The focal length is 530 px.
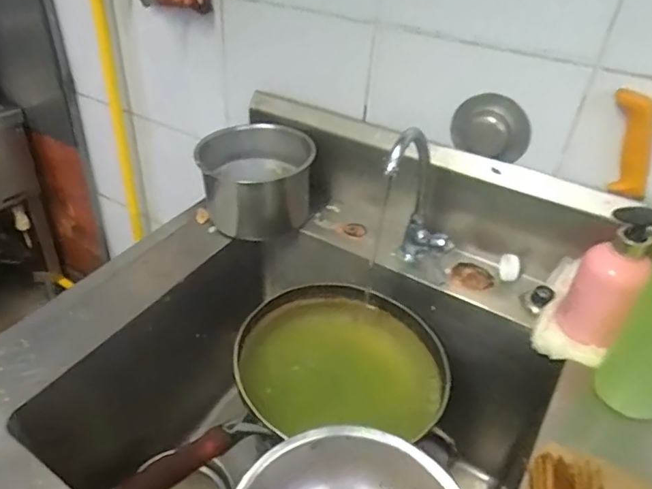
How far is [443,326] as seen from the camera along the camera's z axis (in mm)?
869

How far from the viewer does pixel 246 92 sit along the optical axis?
116.3cm

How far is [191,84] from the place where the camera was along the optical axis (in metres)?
1.156

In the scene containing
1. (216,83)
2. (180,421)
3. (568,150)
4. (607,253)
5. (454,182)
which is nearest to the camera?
(607,253)

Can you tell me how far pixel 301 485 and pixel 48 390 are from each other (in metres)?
0.350

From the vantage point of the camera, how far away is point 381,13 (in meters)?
1.072

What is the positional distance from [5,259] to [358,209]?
4.772 ft

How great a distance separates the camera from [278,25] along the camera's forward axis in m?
0.996

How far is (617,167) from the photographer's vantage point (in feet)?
2.428

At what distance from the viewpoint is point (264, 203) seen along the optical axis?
0.855 m

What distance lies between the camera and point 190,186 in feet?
4.769

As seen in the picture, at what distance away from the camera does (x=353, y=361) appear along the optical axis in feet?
2.666

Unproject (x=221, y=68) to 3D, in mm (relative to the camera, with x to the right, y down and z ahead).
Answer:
(-220, -372, 1105)

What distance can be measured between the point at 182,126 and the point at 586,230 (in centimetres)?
87.3

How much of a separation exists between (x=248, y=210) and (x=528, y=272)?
1.520ft

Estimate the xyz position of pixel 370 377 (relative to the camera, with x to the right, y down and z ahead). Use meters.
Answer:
(0.065, 0.200, 0.811)

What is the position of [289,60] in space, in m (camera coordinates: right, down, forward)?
(-0.076, -0.381, 1.099)

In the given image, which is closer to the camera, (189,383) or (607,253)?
(607,253)

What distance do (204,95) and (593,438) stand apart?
3.138 feet

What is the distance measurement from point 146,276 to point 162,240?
3.39 inches

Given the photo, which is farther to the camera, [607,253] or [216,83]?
[216,83]

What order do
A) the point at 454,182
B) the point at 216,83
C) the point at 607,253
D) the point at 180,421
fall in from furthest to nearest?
1. the point at 216,83
2. the point at 180,421
3. the point at 454,182
4. the point at 607,253

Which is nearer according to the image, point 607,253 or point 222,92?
point 607,253
